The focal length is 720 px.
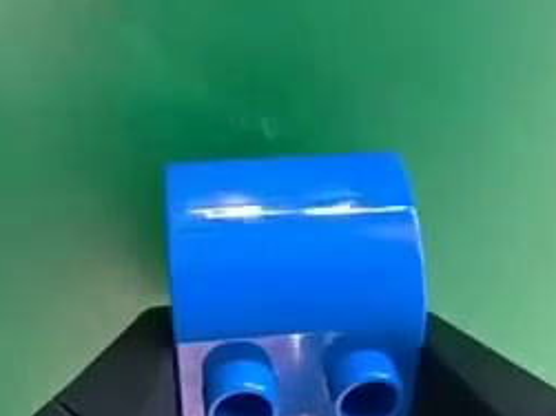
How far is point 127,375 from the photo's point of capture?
8.1 centimetres

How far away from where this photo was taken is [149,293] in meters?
0.124

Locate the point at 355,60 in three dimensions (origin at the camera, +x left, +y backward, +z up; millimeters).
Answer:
(-12, -114, 23)

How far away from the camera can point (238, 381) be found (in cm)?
8.4

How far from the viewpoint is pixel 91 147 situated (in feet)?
0.364

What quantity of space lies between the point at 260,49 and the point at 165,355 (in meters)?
0.049

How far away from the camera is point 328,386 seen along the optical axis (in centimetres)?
9.0

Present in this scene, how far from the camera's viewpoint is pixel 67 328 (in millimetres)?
124

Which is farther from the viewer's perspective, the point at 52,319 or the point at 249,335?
the point at 52,319

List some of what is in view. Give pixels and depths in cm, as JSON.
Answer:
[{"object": "blue block", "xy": [295, 326], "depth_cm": 8.9}]

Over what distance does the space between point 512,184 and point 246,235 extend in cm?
6.1

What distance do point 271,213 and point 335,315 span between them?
0.048 ft

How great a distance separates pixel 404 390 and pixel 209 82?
0.053 metres

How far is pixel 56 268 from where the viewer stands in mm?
118

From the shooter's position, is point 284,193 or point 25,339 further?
point 25,339

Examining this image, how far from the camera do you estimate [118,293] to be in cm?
12.3

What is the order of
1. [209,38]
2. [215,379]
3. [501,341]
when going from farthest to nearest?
[501,341], [209,38], [215,379]

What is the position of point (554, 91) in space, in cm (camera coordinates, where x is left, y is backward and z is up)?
(-4.5, -12.2, 1.9)
